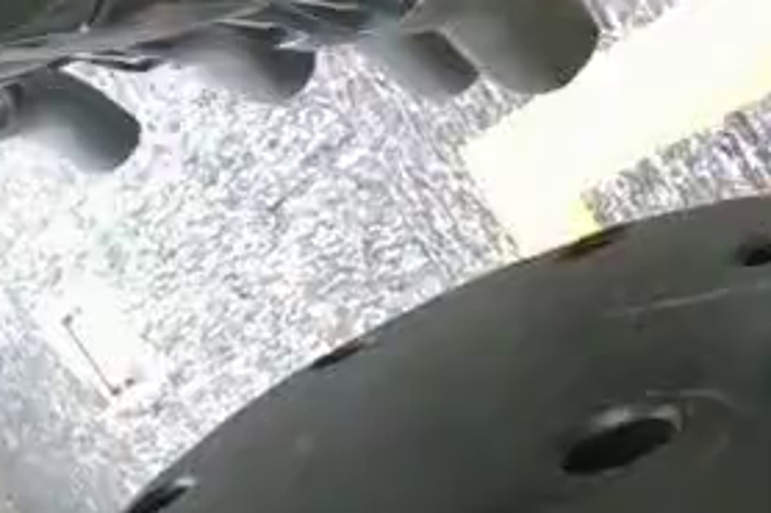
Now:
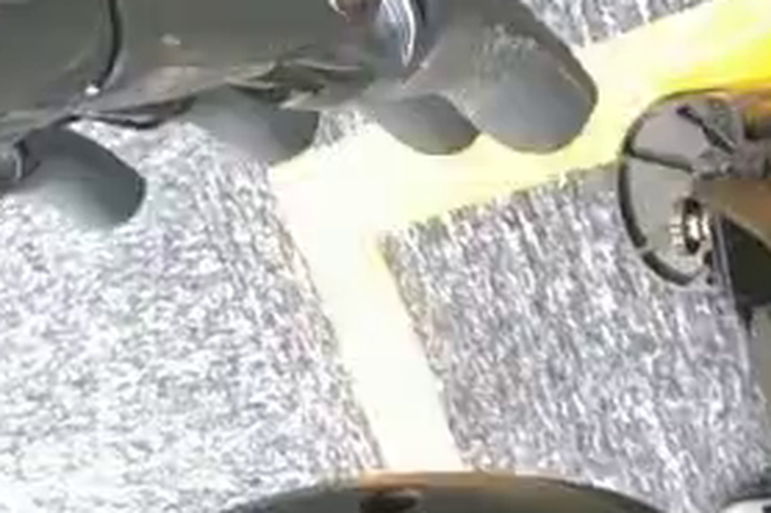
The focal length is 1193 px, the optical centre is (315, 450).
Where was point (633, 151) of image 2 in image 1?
out of view
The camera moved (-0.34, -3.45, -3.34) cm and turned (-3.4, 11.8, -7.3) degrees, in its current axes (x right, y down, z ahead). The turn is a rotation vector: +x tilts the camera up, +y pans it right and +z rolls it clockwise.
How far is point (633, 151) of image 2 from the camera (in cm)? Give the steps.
Same point in image 1: out of view, so can't triangulate
Estimated depth: about 51.0 cm
